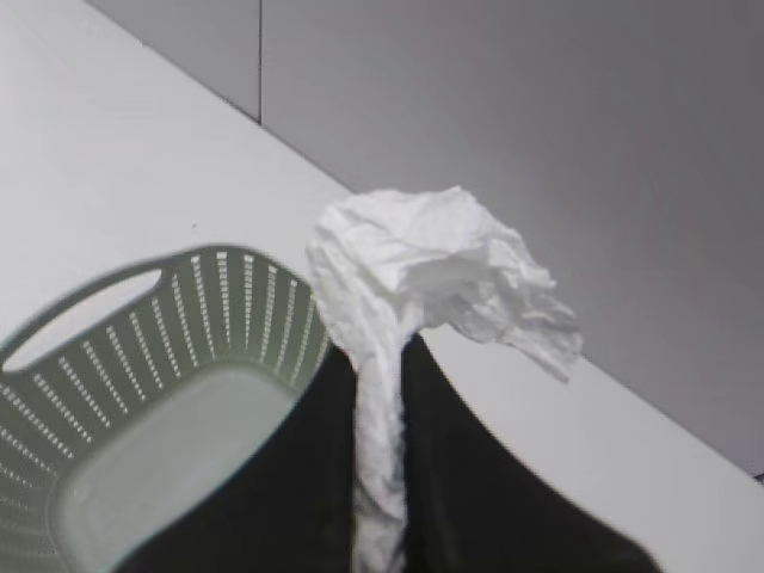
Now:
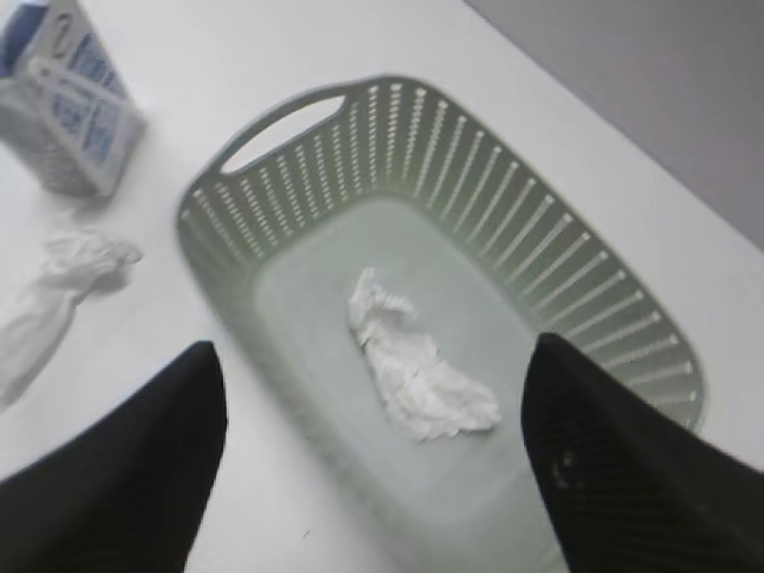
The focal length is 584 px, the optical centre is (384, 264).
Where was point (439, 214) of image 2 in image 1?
[288, 379]
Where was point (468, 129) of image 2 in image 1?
[300, 292]
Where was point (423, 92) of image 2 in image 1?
[250, 258]
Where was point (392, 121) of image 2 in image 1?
[222, 288]
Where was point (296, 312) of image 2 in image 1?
[119, 521]
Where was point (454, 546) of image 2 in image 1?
out of view
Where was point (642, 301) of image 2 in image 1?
hidden
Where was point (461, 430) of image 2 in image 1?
out of view
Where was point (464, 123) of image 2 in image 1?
[296, 287]
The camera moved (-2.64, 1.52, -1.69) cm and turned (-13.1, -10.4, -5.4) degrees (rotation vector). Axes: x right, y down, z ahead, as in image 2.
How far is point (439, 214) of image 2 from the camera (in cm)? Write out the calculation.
In image 1: (288, 379)
Lens distortion: small
Corrected for the turn = (288, 379) rotated by (13.1, 10.4, 5.4) degrees = (392, 239)
Disparity in x = 392 − 439 = -47 px
Pixels from centre = 392 − 384 = 8 px
Depth = (focal length × move right − pixels from centre × move ahead) ÷ disparity = (584 × (-2.64) − 8 × (-1.69)) ÷ (-47) = (-1541.76 − (-13.52)) ÷ (-47) = -1528.24 ÷ (-47) = 32.5 cm
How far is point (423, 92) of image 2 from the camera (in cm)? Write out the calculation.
In image 1: (250, 258)
Lens distortion: small
Corrected for the turn = (250, 258) rotated by (13.1, 10.4, 5.4) degrees = (364, 116)
Disparity in x = 364 − 423 = -59 px
Pixels from centre = 364 − 384 = -20 px
Depth = (focal length × move right − pixels from centre × move ahead) ÷ disparity = (584 × (-2.64) − (-20) × (-1.69)) ÷ (-59) = (-1541.76 − 33.8) ÷ (-59) = -1575.56 ÷ (-59) = 26.7 cm
